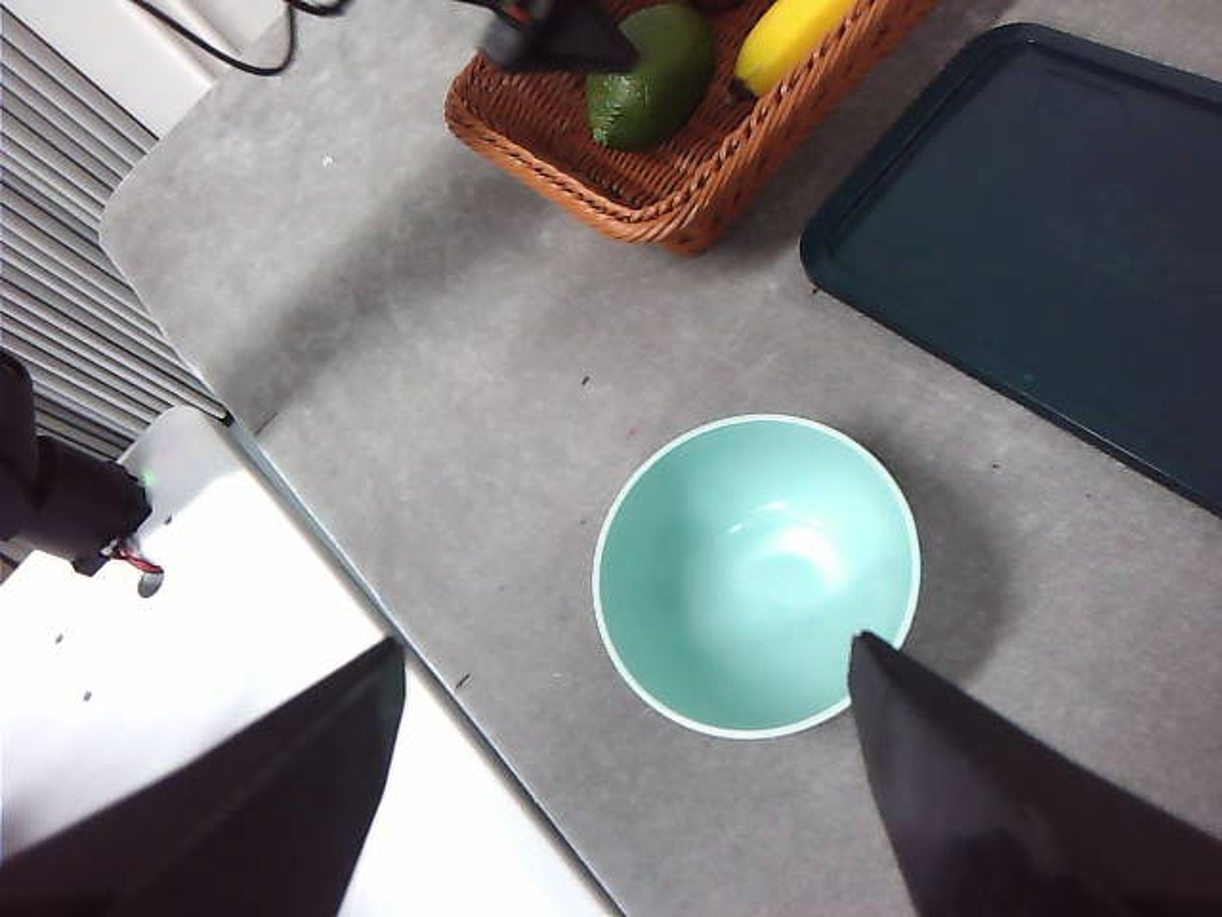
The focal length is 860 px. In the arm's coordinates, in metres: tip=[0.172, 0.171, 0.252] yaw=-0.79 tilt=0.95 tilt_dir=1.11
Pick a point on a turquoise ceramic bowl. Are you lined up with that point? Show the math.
Turquoise ceramic bowl: pixel (757, 545)
Spot straight below the gripper: (890, 829)
Error right in the image ≈ -0.037 m
Error up in the image ≈ 0.109 m
Image right, in the arm's axes = (cos(yaw), sin(yaw)) = (cos(-0.79), sin(-0.79)) = (0.704, -0.710)
Image up, in the arm's axes = (-sin(yaw), cos(yaw)) = (0.710, 0.704)
Move = error right * image right + error up * image up = -0.037 * (0.704, -0.710) + 0.109 * (0.710, 0.704) = (0.051, 0.103) m
Target = tip + move = (0.172, 0.171) + (0.051, 0.103) = (0.223, 0.274) m
Length of the move = sqrt(0.051^2 + 0.103^2) = 0.115 m
Lined up (within 0.02 m)? 0.115 >= 0.02, so no
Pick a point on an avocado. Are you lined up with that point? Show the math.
Avocado: pixel (638, 106)
Spot straight below the gripper: (890, 829)
Error right in the image ≈ -0.067 m
Error up in the image ≈ 0.331 m
Image right, in the arm's axes = (cos(yaw), sin(yaw)) = (cos(-0.79), sin(-0.79)) = (0.704, -0.710)
Image up, in the arm's axes = (-sin(yaw), cos(yaw)) = (0.710, 0.704)
Move = error right * image right + error up * image up = -0.067 * (0.704, -0.710) + 0.331 * (0.710, 0.704) = (0.188, 0.281) m
Target = tip + move = (0.172, 0.171) + (0.188, 0.281) = (0.360, 0.452) m
Length of the move = sqrt(0.188^2 + 0.281^2) = 0.338 m
Lined up (within 0.02 m)? 0.338 >= 0.02, so no
